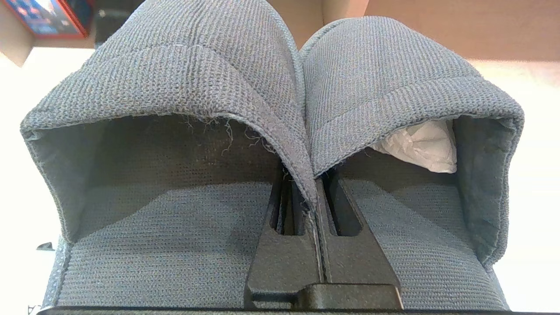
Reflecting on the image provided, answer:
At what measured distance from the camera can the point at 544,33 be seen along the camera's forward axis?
90.0 cm

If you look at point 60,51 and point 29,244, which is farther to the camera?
point 60,51

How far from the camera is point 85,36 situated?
740mm

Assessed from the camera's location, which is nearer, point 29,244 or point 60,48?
point 29,244

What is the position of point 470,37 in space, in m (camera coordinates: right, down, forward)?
(0.604, -0.386, 0.891)

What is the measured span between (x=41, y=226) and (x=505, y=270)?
1.075 metres

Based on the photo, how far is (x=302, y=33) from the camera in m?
0.766

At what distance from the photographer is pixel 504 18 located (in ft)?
3.017

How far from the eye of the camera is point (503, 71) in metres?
0.845

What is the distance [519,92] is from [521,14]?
0.318m

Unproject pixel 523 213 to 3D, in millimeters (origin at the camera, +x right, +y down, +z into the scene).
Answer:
(603, 138, 693)

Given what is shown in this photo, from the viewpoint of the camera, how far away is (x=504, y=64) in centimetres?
85.5

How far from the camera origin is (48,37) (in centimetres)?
73.8

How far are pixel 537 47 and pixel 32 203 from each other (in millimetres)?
1489

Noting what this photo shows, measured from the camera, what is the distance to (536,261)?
65.2cm

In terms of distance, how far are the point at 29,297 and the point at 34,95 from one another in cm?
51.3

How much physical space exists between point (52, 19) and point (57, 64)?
10.8 centimetres

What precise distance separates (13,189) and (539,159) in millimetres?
1340

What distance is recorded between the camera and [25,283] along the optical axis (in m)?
0.599

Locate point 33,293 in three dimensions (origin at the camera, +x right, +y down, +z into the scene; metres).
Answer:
(-0.526, 0.287, 0.592)
